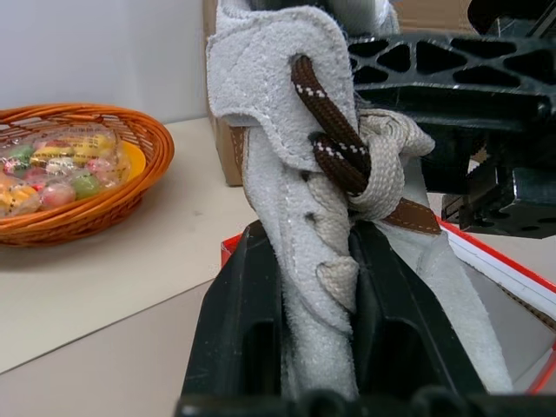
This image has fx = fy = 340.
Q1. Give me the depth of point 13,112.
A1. 18 inches

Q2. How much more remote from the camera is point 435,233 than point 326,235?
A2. 1 inch

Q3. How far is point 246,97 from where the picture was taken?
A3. 3 inches

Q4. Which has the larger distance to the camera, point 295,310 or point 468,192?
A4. point 468,192

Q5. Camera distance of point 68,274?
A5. 13 inches

